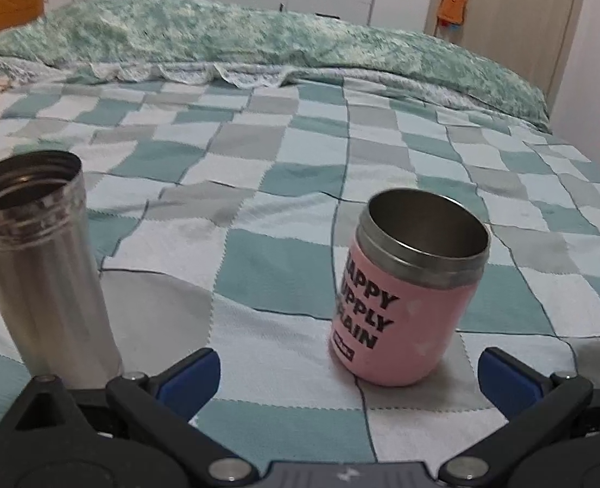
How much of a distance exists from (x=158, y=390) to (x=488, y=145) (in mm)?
796

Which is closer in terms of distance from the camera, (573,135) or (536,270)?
(536,270)

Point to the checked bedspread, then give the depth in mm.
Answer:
(266, 193), 468 mm

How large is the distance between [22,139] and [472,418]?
2.378 ft

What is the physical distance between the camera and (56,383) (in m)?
0.084

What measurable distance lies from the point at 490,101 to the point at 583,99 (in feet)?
4.834

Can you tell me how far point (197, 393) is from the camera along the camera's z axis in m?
0.123

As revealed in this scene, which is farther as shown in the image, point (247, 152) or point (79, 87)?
point (79, 87)

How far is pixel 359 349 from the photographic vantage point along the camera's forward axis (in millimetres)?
246

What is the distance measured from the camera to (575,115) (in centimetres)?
189.8

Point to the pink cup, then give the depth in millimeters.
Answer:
[402, 296], 211 millimeters

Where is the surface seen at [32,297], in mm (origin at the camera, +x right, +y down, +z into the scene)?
(-129, 24, 161)

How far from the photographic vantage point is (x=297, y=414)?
9.14 inches

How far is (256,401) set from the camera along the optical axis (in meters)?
0.238

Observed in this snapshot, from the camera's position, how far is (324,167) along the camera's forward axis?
541mm

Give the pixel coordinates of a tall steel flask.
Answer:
(40, 264)

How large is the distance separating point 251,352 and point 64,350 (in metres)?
0.127

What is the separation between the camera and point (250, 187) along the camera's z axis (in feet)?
1.565

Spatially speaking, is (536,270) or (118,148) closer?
(536,270)

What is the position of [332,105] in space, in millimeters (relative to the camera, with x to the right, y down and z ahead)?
(61, -285, 800)
